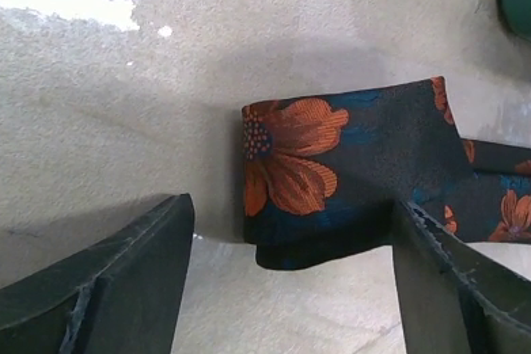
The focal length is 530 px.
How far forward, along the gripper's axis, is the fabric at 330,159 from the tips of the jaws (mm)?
7 mm.

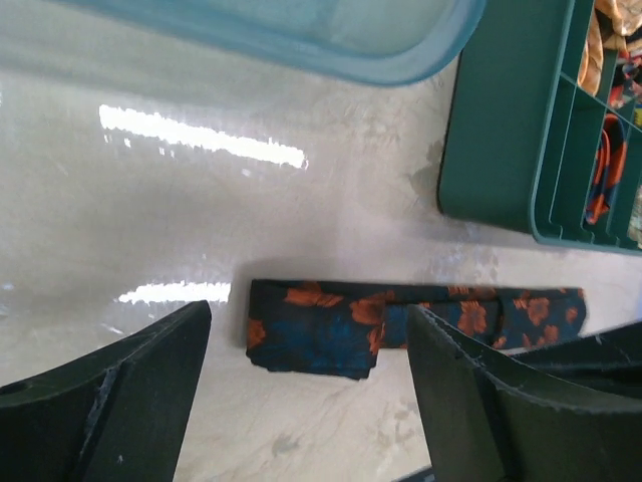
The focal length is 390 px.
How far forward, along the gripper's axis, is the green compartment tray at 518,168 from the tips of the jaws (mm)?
122 mm.

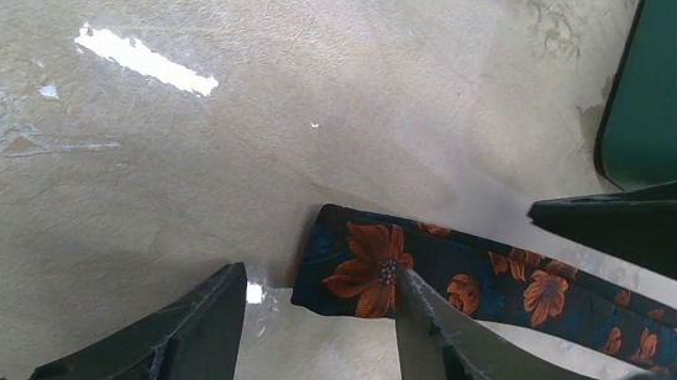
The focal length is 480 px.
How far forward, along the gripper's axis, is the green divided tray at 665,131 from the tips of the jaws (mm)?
106 mm.

